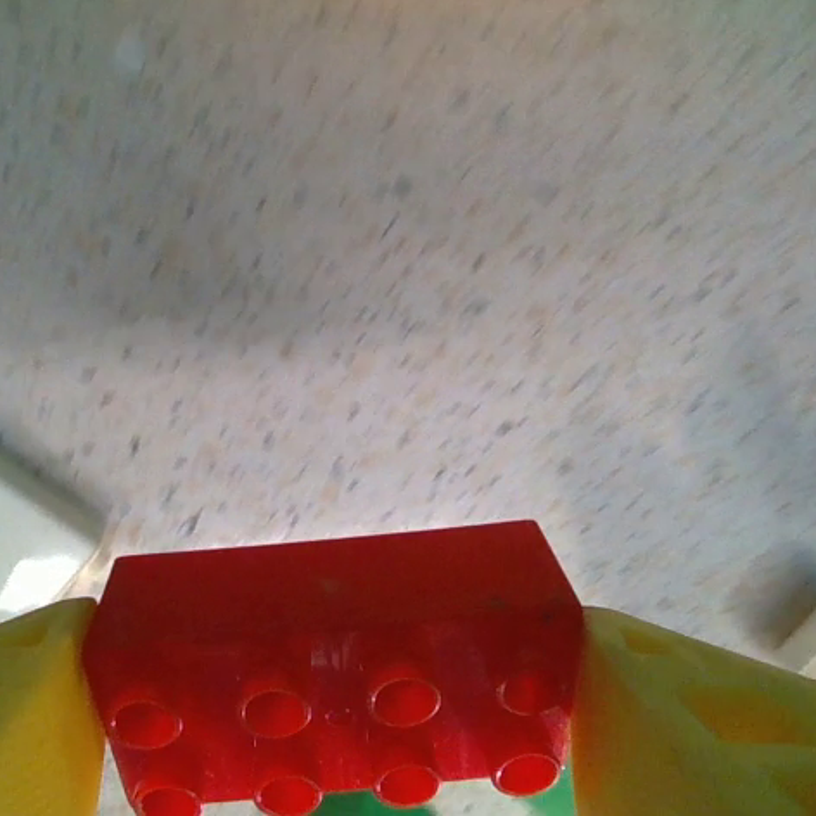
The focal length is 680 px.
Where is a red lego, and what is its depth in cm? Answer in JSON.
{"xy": [277, 676], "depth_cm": 8.4}
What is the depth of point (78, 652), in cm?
7.8
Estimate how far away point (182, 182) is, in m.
0.165
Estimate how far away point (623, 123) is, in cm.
18.2
